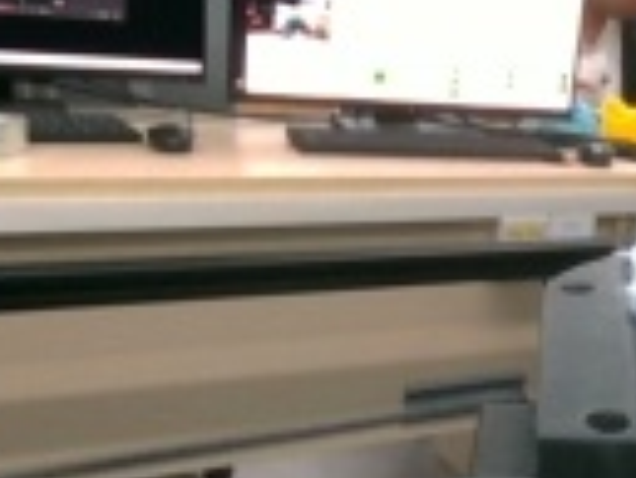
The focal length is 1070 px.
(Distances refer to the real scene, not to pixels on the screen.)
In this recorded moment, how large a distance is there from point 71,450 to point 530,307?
27.68 inches

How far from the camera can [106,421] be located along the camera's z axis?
1496 millimetres

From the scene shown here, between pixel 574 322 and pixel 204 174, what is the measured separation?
55.30 inches

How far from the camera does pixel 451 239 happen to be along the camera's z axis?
1.594 metres

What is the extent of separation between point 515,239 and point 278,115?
19.96 inches

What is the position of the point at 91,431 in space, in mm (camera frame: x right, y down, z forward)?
(-283, 253, 1493)

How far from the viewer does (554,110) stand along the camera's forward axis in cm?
194.3

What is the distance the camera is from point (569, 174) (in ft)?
5.525

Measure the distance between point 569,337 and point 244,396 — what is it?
1487mm

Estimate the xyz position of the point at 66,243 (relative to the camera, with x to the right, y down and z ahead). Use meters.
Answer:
(-0.286, 0.008, 1.384)

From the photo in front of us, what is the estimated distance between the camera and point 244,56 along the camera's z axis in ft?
5.921

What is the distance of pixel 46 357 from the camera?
145.0 centimetres

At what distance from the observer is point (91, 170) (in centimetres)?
144.5

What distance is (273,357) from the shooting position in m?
1.561

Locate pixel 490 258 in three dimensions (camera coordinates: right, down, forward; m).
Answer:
(0.203, 0.023, 1.243)

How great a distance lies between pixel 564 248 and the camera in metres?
1.295
